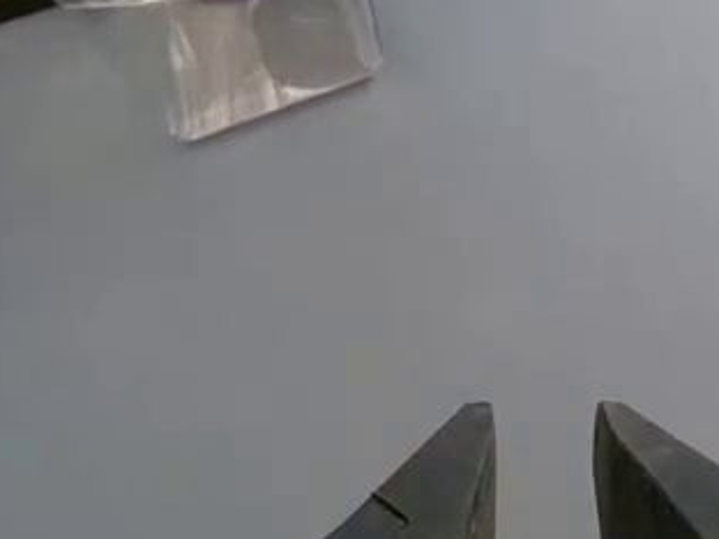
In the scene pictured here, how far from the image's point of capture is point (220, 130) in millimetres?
469

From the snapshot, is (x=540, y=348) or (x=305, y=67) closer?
(x=540, y=348)

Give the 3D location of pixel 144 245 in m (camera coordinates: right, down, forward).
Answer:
(-0.111, -0.012, 0.421)

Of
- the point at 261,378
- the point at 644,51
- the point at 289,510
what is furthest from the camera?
the point at 644,51

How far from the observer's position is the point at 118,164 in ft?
1.583

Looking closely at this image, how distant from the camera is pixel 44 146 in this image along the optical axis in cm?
52.4

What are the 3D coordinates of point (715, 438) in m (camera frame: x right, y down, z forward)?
(0.126, 0.060, 0.246)

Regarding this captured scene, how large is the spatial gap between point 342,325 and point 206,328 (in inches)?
2.64

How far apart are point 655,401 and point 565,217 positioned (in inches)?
4.27

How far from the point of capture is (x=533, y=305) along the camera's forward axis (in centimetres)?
31.3

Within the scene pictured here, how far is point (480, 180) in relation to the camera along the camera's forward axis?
0.377 metres

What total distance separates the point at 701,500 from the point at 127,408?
1.006ft

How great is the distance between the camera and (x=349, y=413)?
0.999ft

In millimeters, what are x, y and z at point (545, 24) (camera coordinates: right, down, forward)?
(114, -151, 459)

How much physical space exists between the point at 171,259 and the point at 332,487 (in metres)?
0.171

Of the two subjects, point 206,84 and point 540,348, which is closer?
point 540,348

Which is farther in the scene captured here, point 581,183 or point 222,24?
point 222,24

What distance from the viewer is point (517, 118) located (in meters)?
0.402

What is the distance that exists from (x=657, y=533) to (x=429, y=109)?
377 millimetres

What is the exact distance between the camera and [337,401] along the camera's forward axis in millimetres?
310

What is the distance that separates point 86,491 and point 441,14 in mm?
355

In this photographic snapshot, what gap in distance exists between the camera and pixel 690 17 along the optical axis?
0.422 m

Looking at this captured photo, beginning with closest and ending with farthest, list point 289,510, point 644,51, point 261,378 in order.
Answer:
point 289,510, point 261,378, point 644,51
